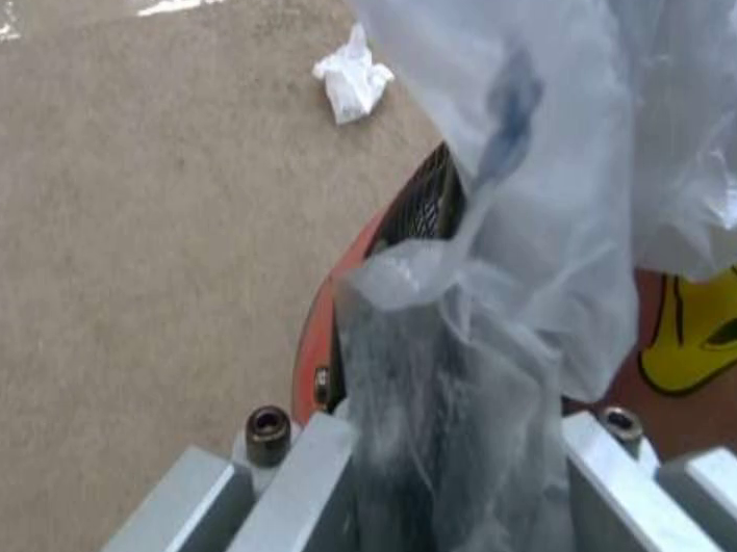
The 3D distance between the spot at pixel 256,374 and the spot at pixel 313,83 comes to 11 inches.
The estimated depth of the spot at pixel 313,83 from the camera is 24 inches.
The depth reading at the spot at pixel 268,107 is 23 inches.
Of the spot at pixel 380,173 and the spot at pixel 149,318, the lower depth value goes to the spot at pixel 149,318.
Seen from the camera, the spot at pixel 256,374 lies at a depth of 19 inches.
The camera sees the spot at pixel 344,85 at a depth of 23 inches.
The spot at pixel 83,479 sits 16 inches from the camera.
